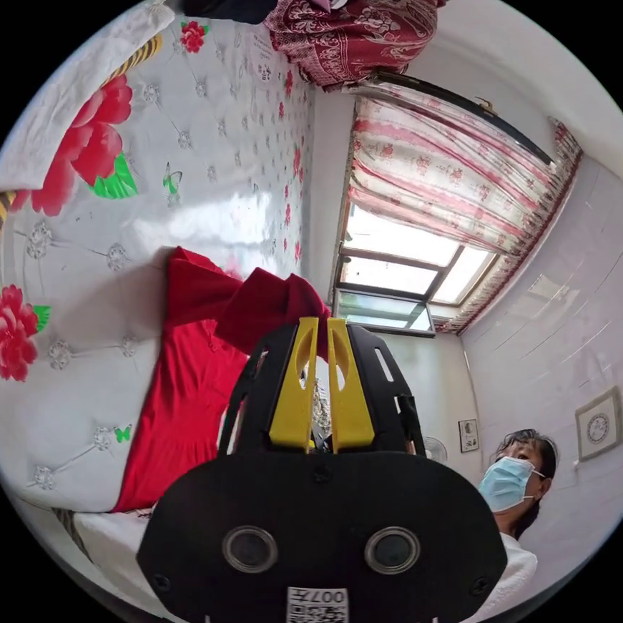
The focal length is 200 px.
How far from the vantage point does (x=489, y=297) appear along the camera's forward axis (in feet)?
6.394

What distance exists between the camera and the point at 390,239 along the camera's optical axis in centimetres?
191.5

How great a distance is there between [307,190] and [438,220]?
1190mm

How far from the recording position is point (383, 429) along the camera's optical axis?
60 mm

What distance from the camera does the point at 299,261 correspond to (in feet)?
5.485

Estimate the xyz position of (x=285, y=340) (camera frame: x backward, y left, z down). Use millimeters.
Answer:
(-100, 13, 14)

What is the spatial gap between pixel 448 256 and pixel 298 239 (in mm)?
1725

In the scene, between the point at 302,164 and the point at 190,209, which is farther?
the point at 302,164

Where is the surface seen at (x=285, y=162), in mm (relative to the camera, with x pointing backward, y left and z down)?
(-769, 130, -678)

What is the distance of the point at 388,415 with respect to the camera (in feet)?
0.211

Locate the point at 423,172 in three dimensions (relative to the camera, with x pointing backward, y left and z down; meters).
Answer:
(-1.241, -0.876, -1.133)

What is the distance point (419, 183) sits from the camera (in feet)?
4.280

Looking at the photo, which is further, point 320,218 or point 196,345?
point 320,218

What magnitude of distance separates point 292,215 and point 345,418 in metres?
1.265

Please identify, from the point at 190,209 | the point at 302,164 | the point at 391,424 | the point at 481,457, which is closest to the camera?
the point at 391,424

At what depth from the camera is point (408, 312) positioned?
2.556 m

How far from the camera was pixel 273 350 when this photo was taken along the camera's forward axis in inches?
3.69

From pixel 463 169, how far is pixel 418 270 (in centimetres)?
124.8

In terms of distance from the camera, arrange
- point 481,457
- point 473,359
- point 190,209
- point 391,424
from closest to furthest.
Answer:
point 391,424 → point 190,209 → point 481,457 → point 473,359

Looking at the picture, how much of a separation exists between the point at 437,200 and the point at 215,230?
1.779 metres

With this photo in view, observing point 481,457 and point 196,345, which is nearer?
point 196,345

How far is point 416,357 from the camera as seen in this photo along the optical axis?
2282 millimetres

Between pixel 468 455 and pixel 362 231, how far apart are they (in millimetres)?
2844
